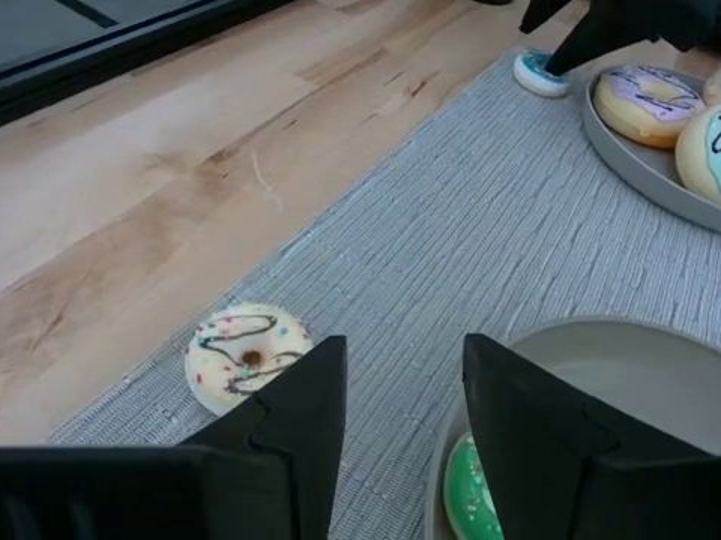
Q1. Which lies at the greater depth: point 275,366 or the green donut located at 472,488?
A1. point 275,366

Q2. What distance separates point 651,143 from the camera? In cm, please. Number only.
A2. 35.6

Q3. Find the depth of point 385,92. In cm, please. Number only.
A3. 35.8

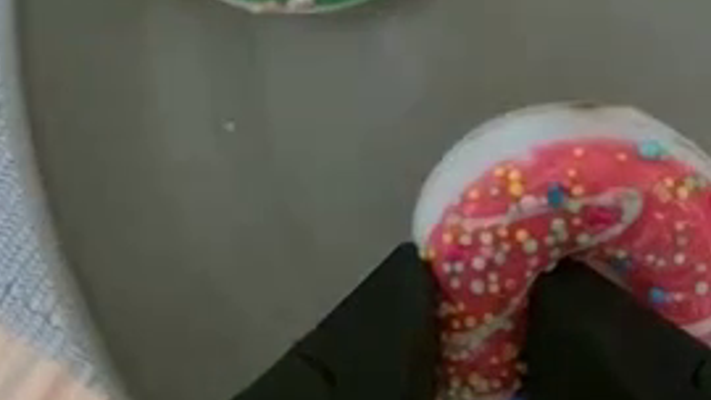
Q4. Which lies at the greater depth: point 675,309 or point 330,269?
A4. point 330,269

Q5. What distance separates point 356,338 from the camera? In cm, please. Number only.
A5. 7.8

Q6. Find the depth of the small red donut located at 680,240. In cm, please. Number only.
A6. 9.3

